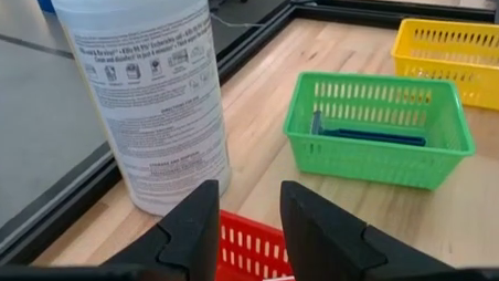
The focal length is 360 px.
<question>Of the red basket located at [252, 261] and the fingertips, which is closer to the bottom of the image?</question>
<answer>the red basket located at [252, 261]</answer>
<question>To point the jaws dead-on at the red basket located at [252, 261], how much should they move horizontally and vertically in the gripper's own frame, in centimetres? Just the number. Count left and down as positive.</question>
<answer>(-1.4, 11.9)</answer>
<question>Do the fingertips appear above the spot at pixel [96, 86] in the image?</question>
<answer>no</answer>
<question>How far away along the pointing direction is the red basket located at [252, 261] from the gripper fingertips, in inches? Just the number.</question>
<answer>4.6</answer>
